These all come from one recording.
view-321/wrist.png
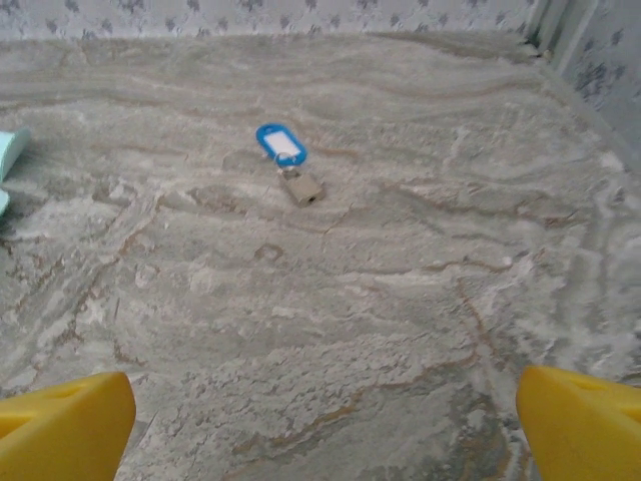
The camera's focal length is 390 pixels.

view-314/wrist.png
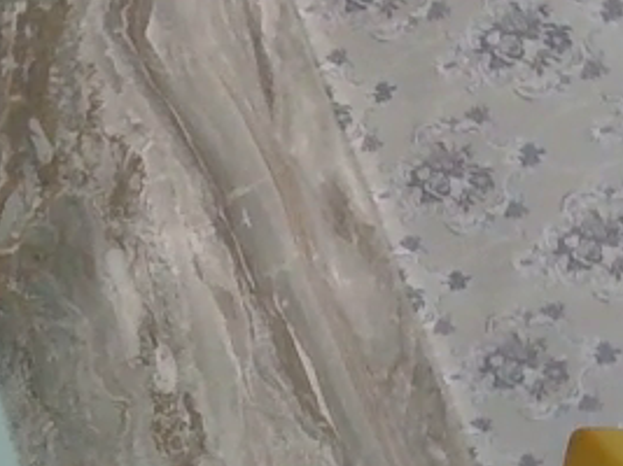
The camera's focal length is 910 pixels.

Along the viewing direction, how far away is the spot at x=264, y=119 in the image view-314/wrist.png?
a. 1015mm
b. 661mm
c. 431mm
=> c
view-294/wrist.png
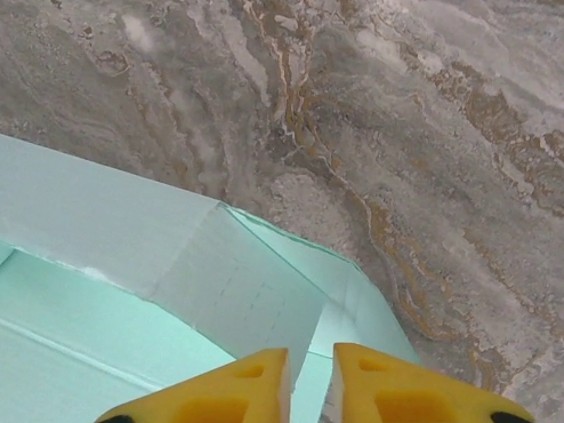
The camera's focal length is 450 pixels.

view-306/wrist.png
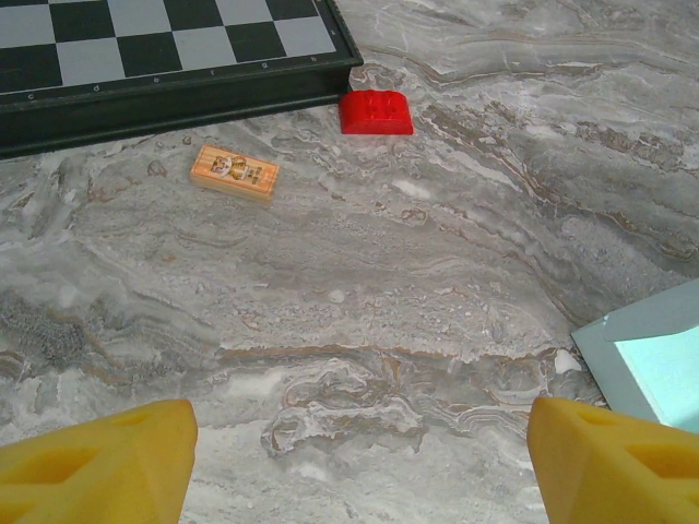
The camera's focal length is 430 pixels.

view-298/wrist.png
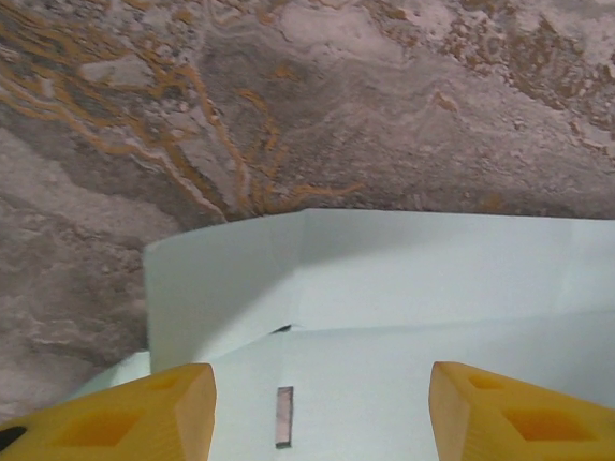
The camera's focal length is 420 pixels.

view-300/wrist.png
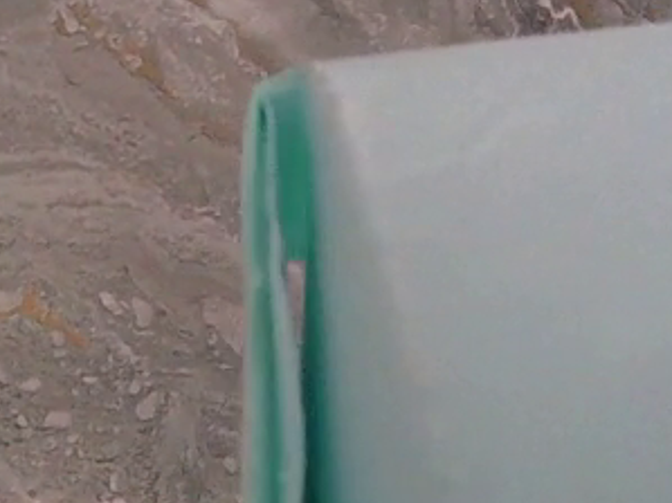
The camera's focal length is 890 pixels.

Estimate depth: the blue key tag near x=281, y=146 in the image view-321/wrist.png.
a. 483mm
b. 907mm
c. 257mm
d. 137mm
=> c
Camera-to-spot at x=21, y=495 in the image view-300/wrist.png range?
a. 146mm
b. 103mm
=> a
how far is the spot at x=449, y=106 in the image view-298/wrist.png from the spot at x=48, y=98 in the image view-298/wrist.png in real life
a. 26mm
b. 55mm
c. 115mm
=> c
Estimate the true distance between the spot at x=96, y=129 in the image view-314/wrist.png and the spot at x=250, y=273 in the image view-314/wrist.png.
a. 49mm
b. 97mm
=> b
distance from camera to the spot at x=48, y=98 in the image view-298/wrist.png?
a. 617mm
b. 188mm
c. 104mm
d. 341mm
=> c
